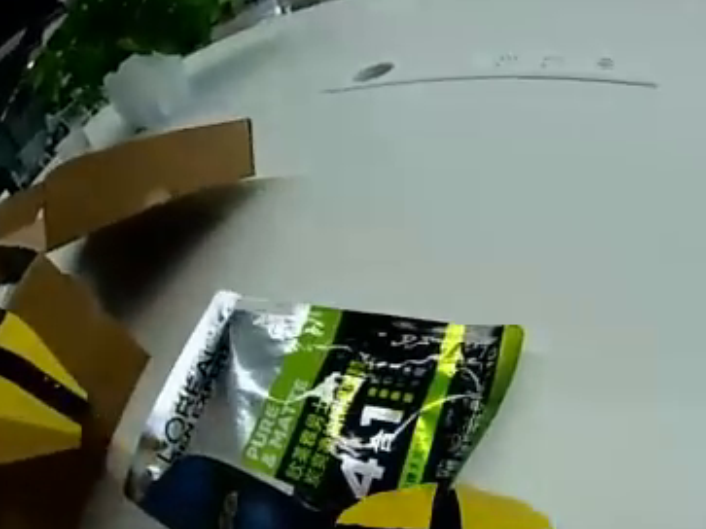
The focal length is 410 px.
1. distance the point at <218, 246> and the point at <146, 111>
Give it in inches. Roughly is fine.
Approx. 20 inches.
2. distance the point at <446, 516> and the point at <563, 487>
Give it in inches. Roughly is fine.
Approx. 2 inches.
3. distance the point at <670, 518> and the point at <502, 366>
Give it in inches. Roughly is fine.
Approx. 3 inches.
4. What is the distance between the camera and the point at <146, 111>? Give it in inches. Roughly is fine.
Approx. 24 inches.
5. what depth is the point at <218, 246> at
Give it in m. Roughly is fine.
Approx. 0.26 meters.
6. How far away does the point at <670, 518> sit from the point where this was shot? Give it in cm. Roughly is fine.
Approx. 8 centimeters.
